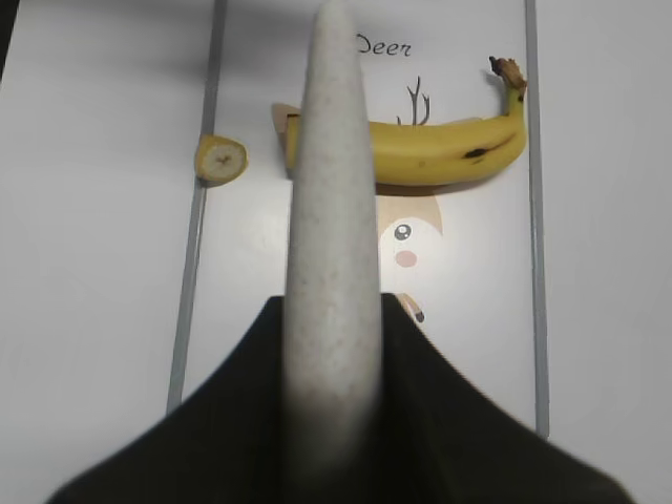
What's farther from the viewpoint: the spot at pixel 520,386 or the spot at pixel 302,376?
the spot at pixel 520,386

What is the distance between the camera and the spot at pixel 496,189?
~33.9 centimeters

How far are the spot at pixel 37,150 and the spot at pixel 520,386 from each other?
~33.6 centimeters

